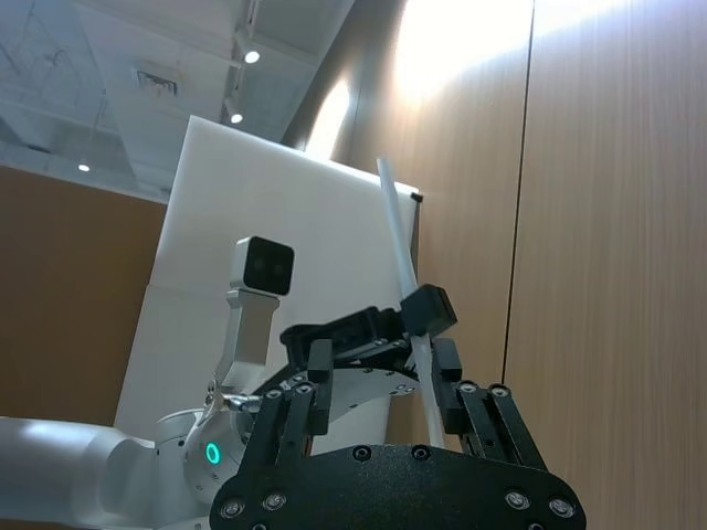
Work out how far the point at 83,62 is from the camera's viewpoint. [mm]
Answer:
It's about 2959 mm away.
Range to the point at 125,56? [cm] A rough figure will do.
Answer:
The depth is 284 cm.
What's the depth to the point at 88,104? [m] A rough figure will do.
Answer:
Roughly 3.38 m from the viewpoint.
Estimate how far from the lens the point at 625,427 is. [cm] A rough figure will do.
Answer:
45 cm or so.
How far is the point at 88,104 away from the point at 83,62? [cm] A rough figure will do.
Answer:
That's roughly 49 cm.
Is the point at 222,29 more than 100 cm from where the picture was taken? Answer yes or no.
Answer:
Yes
